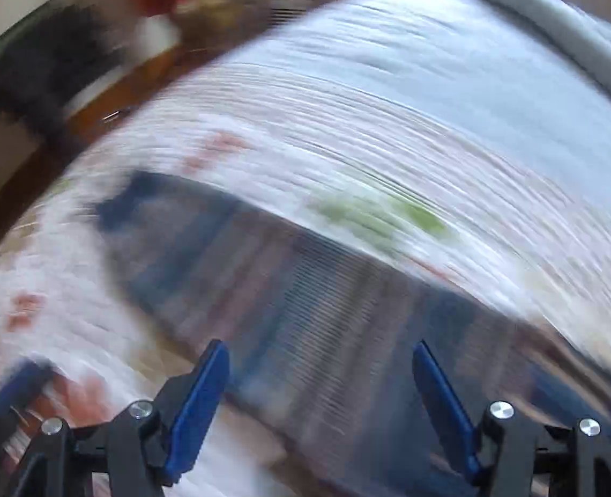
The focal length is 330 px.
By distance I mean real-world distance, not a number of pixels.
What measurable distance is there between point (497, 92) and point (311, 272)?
467 millimetres

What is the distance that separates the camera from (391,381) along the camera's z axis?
207mm

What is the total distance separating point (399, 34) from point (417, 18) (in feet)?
0.471

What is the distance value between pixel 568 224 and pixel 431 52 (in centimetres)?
44.4

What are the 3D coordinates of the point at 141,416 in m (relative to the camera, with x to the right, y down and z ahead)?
(-0.042, 0.042, 0.068)

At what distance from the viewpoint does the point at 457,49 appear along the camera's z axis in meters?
0.540

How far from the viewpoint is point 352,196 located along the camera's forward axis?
31.5cm

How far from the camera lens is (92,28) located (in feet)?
3.317

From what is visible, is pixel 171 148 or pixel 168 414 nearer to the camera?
pixel 168 414

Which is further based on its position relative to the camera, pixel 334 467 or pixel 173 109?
pixel 173 109

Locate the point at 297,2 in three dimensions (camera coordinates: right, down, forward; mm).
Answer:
(-67, -1481, 1576)

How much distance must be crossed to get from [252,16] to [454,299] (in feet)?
7.696

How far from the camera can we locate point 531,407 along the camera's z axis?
0.172 m

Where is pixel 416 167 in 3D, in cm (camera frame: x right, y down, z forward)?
(12.1, -8.9, 33.9)

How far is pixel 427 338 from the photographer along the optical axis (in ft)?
0.727

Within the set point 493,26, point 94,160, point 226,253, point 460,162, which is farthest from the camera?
point 493,26

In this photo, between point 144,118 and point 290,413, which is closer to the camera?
point 290,413

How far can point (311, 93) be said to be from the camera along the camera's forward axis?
1.472 ft

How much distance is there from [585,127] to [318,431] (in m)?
0.608

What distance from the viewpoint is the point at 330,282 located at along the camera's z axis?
257mm

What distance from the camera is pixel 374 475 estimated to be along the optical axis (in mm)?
172

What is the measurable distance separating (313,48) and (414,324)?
0.563 metres

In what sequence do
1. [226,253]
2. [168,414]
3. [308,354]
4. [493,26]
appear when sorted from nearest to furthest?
[168,414] → [308,354] → [226,253] → [493,26]
